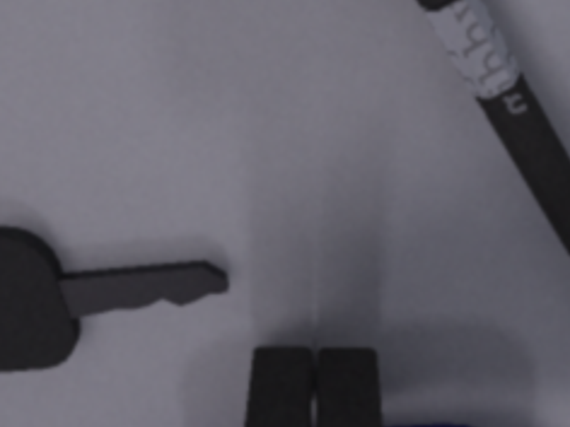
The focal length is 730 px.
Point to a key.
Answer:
(20, 297)

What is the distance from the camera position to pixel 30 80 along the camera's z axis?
0.341 ft

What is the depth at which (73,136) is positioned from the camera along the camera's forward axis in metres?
0.11

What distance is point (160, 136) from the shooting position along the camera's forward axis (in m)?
0.11

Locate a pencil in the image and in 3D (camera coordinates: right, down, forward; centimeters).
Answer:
(534, 145), at (3.4, -0.9, 9.7)

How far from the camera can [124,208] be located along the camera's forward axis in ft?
0.38
